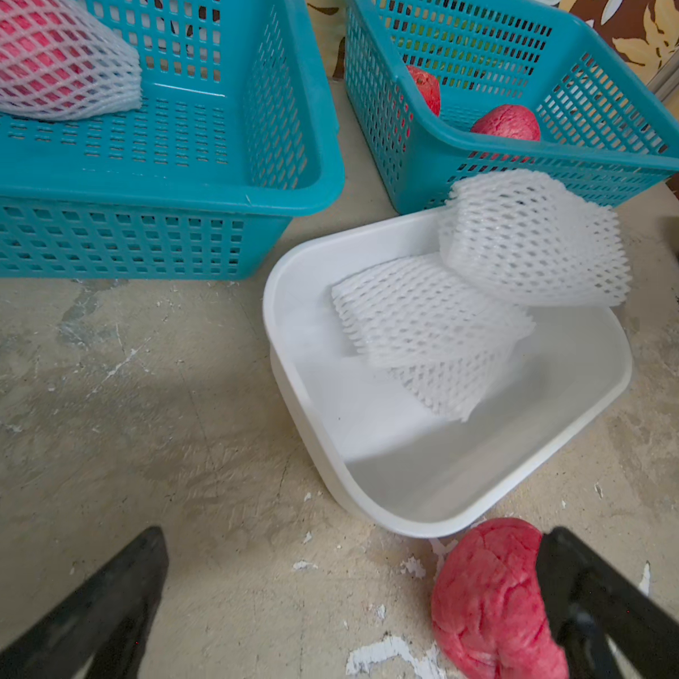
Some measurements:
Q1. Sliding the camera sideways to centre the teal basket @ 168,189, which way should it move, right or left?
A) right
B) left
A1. B

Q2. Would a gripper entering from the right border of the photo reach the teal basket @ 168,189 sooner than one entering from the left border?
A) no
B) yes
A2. A

